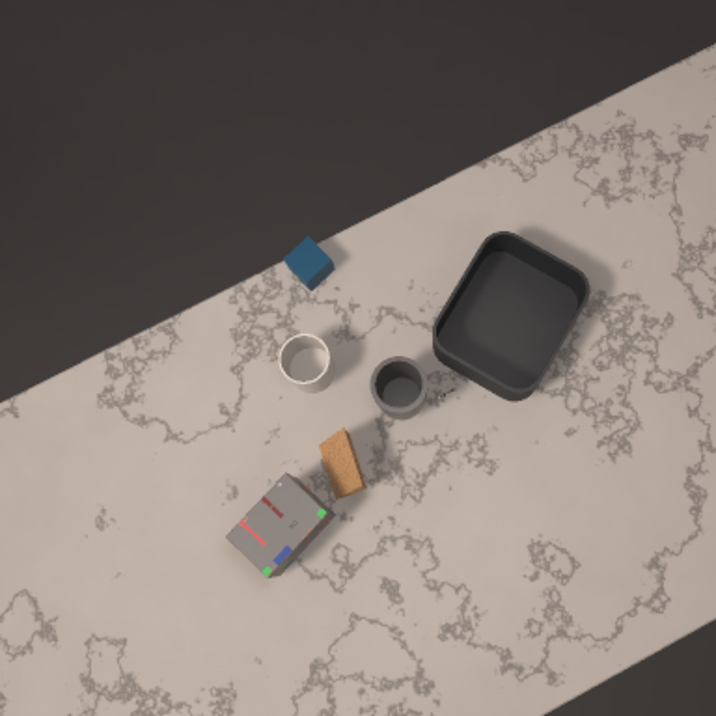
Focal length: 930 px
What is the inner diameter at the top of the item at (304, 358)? 4.3 cm
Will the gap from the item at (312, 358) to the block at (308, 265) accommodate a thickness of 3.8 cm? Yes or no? yes
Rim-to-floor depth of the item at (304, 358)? 5.3 cm
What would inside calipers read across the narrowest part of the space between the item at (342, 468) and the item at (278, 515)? 1.0 cm
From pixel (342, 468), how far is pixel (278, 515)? 7.6 cm
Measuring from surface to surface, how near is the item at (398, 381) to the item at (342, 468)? 3.7 cm
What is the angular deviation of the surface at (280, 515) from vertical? 90 degrees
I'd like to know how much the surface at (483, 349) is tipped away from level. 0 degrees
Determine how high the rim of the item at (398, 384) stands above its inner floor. 7.1 cm
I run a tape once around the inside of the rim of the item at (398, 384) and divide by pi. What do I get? 4.2 cm
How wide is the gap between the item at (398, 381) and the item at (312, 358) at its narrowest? 4.4 cm
